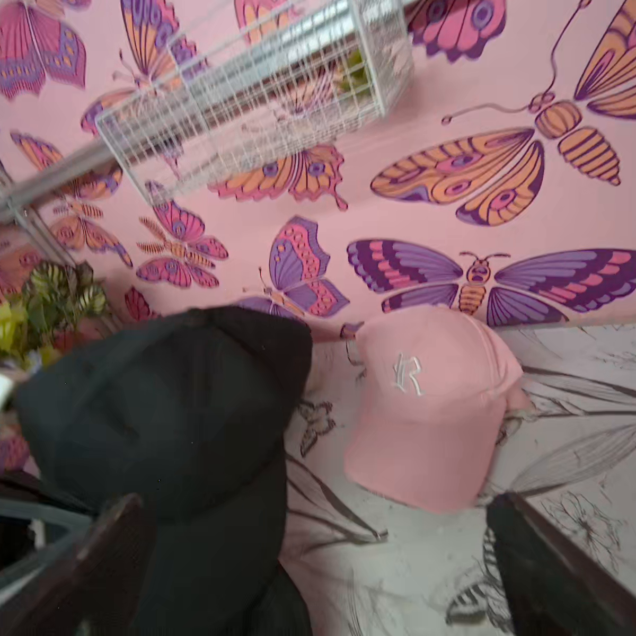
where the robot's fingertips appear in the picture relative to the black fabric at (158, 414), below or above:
Below.
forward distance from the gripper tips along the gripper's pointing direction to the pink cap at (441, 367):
24.6 cm.
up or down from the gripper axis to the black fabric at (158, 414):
Down.
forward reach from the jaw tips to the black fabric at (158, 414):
10.0 cm.
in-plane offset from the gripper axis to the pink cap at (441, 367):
Right 12.6 cm; down 12.5 cm.
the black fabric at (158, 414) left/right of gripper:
Left.
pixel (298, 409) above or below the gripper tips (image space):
Above.
